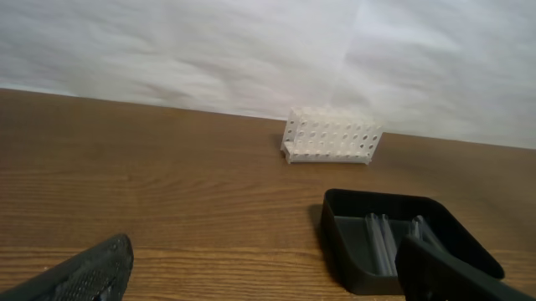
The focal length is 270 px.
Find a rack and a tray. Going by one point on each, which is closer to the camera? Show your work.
Rack: at (331, 135), depth ≈ 49.3 cm
Tray: at (343, 243), depth ≈ 30.1 cm
Compare the depths: 30.1 < 49.3
Answer: tray
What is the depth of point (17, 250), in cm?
26.6
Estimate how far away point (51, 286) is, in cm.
6.6
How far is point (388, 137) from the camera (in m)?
0.703
